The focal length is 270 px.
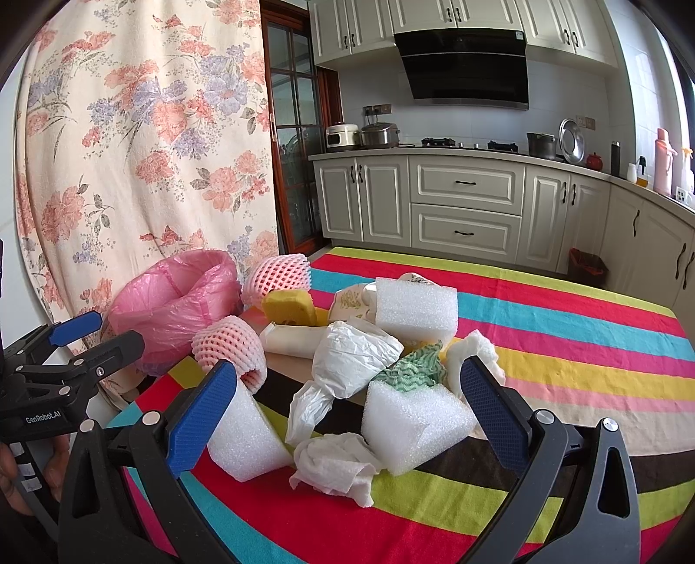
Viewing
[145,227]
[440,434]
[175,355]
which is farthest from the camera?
[145,227]

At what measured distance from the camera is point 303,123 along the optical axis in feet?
6.443

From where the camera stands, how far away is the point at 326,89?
6.412ft

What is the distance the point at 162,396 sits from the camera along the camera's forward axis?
25.7cm

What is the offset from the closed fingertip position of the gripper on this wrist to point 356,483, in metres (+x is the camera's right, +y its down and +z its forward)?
(0.004, 0.105, 0.025)

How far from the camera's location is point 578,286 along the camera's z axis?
14.03 inches

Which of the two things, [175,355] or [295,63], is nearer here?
[175,355]

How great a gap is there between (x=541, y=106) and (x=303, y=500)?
91.07 inches

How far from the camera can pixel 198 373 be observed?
295 millimetres

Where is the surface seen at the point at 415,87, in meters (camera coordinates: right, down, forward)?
(0.506, -1.504, 1.568)

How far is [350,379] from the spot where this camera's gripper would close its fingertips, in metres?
0.101

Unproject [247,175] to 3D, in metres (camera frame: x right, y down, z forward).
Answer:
(-0.267, -0.294, 0.628)

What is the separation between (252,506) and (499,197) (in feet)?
5.591

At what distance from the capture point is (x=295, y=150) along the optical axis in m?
1.993

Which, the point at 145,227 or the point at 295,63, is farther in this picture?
the point at 295,63

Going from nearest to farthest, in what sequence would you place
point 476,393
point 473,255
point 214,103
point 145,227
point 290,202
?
point 476,393, point 145,227, point 214,103, point 473,255, point 290,202

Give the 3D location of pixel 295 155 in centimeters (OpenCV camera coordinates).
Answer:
(-44.4, -109.0, 201.6)

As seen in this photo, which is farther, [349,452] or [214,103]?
[214,103]

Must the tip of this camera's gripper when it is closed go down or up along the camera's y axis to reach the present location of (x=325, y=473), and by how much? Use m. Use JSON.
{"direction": "down", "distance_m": 0.088}

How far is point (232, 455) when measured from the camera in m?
0.151

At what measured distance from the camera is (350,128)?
72.31 inches

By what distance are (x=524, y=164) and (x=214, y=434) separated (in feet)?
5.592

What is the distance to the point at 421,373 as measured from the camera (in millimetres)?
230

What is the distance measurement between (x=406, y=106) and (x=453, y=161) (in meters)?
0.838

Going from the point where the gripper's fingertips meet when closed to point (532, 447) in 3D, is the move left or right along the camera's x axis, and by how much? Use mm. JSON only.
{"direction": "right", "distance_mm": 53}

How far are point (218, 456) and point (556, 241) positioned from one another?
180.4 centimetres

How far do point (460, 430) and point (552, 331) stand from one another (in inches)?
9.27
